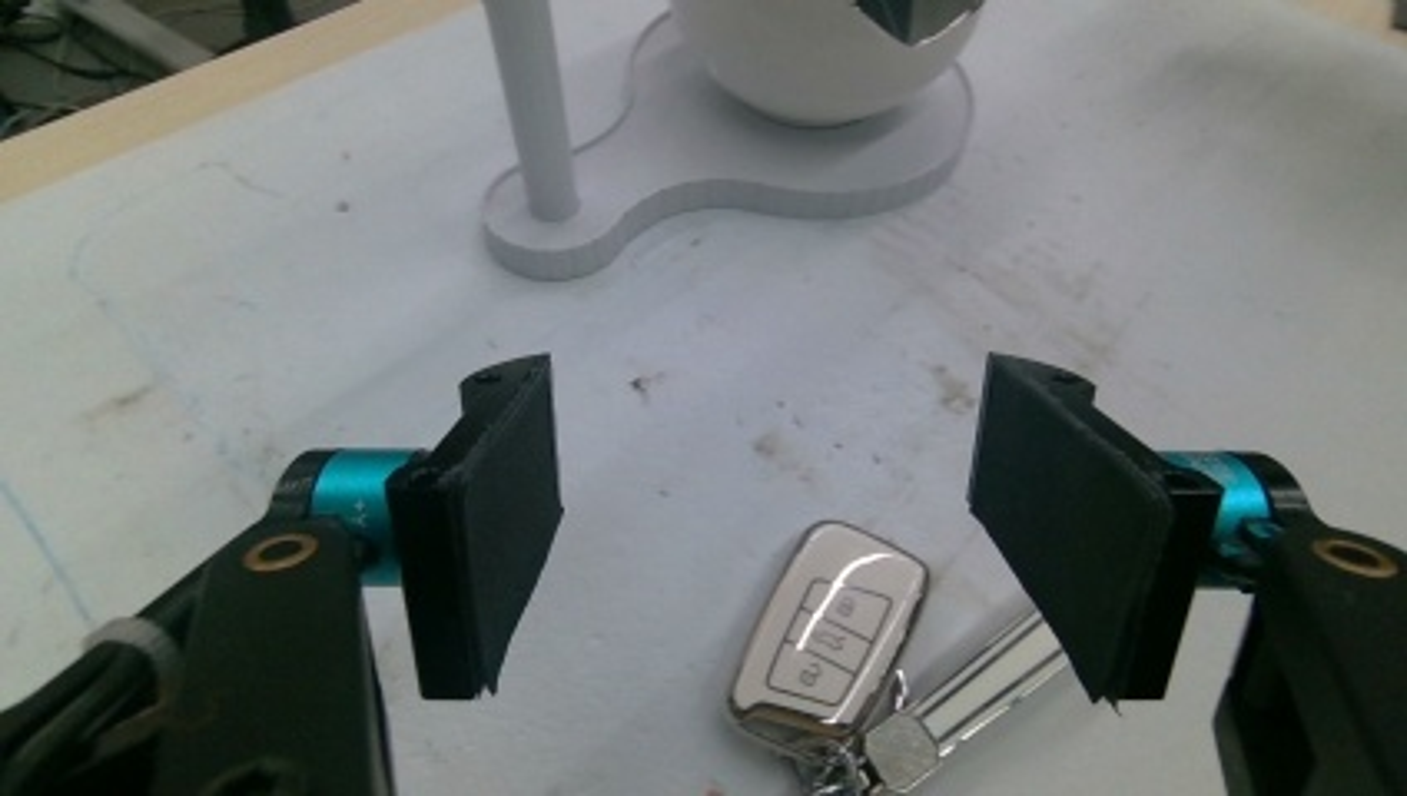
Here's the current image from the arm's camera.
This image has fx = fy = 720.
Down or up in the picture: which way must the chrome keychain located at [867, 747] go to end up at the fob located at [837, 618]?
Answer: up
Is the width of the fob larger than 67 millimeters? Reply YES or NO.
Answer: NO.
